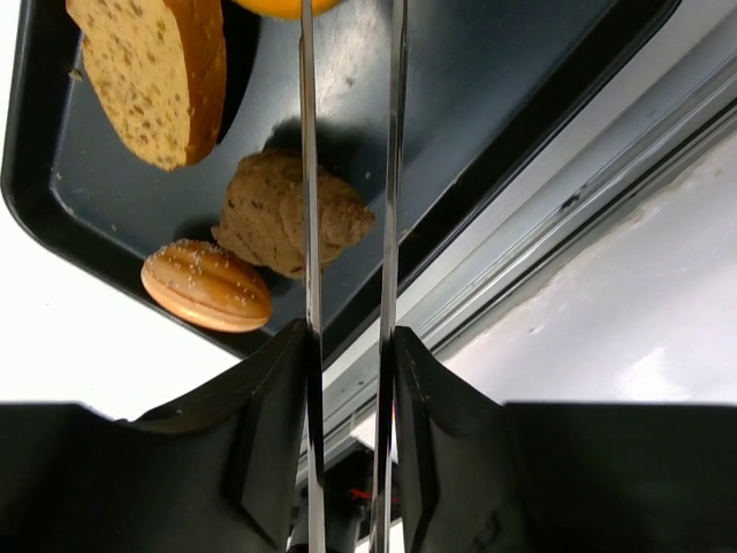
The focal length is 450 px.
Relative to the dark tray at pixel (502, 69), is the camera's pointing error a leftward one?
yes

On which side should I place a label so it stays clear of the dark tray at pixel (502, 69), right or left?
left

